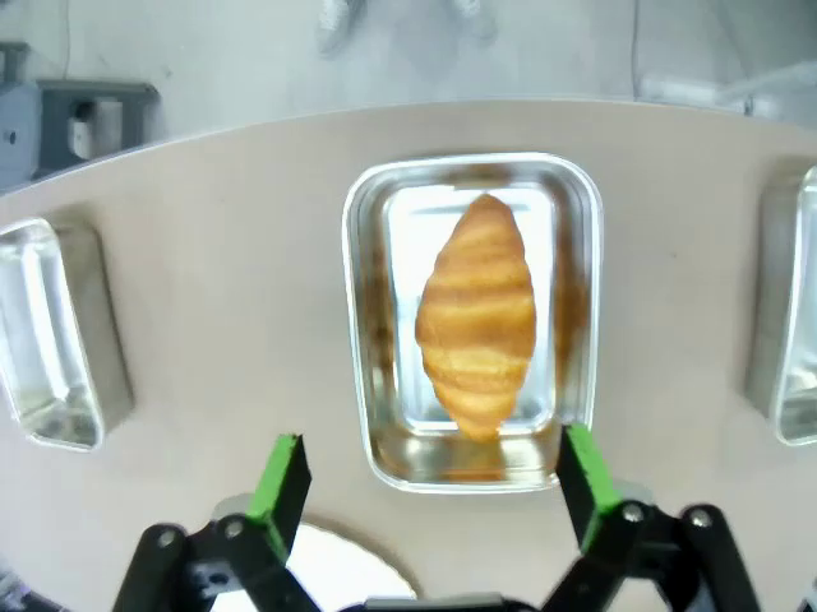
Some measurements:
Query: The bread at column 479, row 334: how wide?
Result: The physical width of the bread at column 479, row 334 comes out to 6.3 cm.
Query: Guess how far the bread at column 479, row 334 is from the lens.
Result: Relative to the camera, the bread at column 479, row 334 sits at a depth of 23.2 cm.
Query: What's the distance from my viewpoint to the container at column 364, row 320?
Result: The camera is separated from the container at column 364, row 320 by 24.0 cm.
